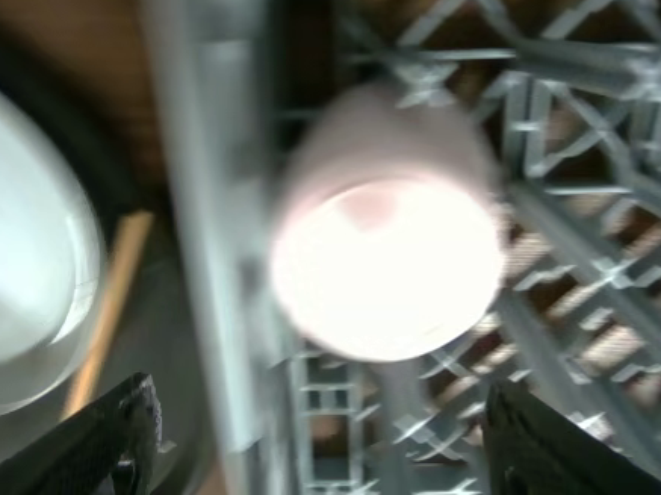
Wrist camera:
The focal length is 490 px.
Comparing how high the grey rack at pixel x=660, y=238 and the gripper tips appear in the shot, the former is higher.
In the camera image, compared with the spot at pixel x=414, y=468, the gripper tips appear higher.
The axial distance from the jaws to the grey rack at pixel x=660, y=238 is 12.5 centimetres.
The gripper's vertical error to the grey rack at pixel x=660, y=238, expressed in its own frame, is 2.6 centimetres down.
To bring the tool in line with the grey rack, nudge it right.
